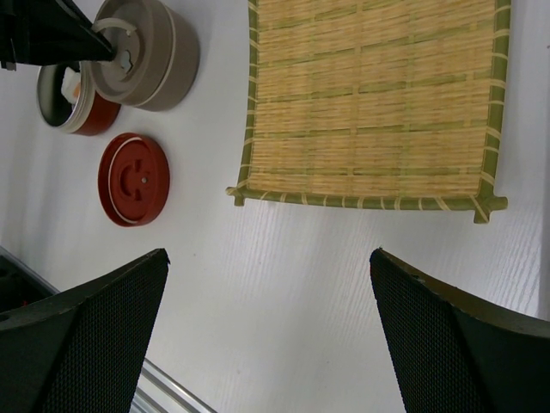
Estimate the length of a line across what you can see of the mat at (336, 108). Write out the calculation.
Real size: about 21.0 cm
Edge pixels: (247, 107), (502, 111)
Size in the image = sqrt((502 - 247)^2 + (111 - 107)^2) = 255 px
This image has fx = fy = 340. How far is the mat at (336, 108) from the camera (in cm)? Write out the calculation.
Depth = focal length * real size / size in the image = 340 * 21.0 / 255 = 28.0 cm
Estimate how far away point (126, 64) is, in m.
0.342
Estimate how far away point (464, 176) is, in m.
0.232
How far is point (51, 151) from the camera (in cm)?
53.8
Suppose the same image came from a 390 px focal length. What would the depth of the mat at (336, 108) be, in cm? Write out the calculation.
Depth = focal length * real size / size in the image = 390 * 21.0 / 255 = 32.1 cm
